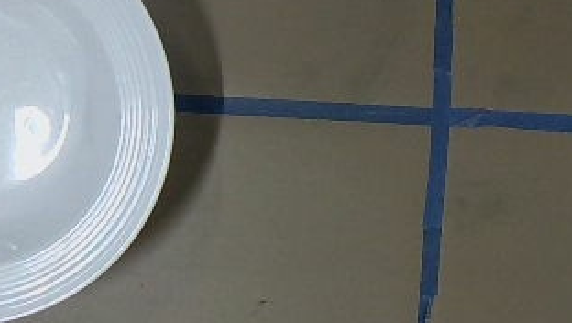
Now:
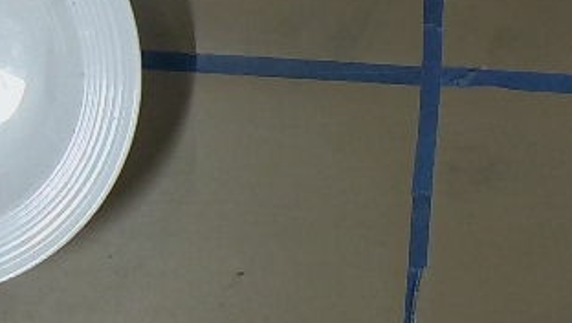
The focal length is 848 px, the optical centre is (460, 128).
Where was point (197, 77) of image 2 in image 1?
[224, 119]
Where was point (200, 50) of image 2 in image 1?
[227, 94]
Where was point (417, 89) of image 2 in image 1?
[428, 128]
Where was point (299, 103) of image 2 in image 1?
[319, 142]
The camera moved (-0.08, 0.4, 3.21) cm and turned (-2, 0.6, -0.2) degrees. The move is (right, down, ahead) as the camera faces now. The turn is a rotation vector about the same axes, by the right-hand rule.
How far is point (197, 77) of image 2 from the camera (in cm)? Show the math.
In image 1: (224, 119)
Lens distortion: small
Without the rotation = (224, 119) rotated by (2, -0.6, 0.2) degrees = (214, 88)
Disparity in x = 214 - 197 = 17 px
Pixels from centre = 214 - 460 = -246 px
Depth = (focal length · move right - pixels from centre · move ahead) / disparity = (848 · (-0.08) - (-246) · 3.21) / 17 = (-67.84 - (-789.66)) / 17 = 721.82 / 17 = 42.5 cm
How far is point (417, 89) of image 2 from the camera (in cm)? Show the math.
In image 1: (428, 128)
Lens distortion: small
Without the rotation = (428, 128) rotated by (2, -0.6, 0.2) degrees = (419, 98)
Disparity in y = 98 - 89 = 9 px, too small to triangulate
Depth ≈ 44.2 cm
